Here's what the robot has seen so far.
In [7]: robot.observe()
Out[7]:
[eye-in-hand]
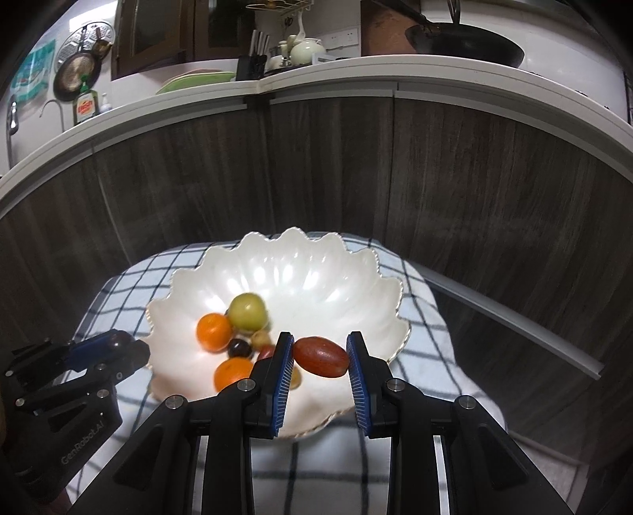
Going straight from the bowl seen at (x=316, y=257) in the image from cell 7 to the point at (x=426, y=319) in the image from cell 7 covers 16.9 cm.
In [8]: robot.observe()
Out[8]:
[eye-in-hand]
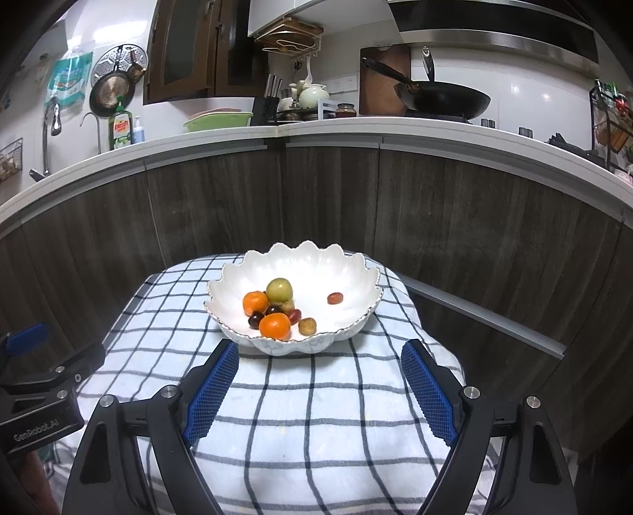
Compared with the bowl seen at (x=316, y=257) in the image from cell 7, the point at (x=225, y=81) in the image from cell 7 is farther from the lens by 31.1 cm.
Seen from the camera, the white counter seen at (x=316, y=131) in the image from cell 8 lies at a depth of 59.2 cm.
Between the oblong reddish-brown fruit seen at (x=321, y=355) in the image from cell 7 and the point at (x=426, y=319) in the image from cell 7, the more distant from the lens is the point at (x=426, y=319) in the image from cell 7.
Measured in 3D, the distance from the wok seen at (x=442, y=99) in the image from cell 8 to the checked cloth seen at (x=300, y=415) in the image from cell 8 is 78.0 cm.
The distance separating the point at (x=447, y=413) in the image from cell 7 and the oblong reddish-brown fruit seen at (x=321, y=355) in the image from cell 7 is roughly 6.0 cm.
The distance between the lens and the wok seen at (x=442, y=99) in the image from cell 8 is 48.5 cm.
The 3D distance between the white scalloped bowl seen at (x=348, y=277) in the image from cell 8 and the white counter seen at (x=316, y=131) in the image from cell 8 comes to 42.6 cm.
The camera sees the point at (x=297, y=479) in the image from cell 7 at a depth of 15.2 cm.
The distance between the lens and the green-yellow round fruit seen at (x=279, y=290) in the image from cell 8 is 40.2 cm.
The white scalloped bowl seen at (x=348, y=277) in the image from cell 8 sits 45.5 cm from the camera.
